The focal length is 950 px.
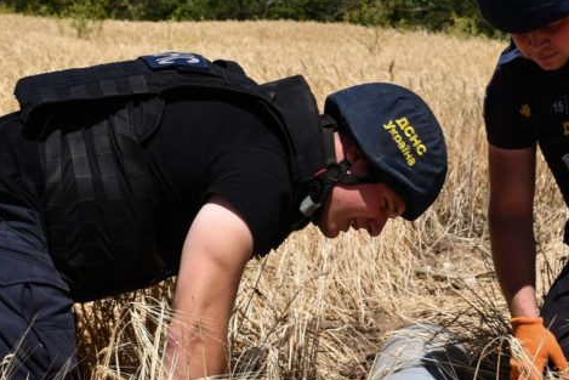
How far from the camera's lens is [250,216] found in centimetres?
219

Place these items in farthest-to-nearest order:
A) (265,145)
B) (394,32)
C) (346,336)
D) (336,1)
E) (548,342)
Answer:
1. (336,1)
2. (394,32)
3. (346,336)
4. (548,342)
5. (265,145)

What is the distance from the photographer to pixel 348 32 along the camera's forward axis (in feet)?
79.1

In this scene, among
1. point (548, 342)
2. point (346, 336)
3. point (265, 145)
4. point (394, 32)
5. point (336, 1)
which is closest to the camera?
point (265, 145)

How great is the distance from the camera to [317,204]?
245 cm

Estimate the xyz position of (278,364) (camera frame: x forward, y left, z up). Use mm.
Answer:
(2688, 16, -495)

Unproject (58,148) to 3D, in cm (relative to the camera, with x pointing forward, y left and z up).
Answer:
(252, 58, 11)

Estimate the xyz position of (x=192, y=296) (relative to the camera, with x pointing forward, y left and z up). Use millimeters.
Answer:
(2157, 205, -240)

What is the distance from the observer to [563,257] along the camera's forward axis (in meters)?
4.84

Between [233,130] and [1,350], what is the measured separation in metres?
0.77

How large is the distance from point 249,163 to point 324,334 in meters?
1.52

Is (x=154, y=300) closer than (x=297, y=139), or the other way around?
(x=297, y=139)

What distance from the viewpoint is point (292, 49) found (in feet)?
46.9

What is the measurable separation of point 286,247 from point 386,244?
684mm

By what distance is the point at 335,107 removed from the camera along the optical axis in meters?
2.56

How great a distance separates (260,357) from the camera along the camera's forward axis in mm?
2835

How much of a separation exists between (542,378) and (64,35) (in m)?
15.6

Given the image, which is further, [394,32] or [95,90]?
[394,32]

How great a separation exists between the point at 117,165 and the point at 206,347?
1.83 ft

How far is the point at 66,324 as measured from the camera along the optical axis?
245cm

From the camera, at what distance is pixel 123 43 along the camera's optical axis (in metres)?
15.8

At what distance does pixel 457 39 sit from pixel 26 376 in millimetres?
17594

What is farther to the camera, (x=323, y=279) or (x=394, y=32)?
(x=394, y=32)
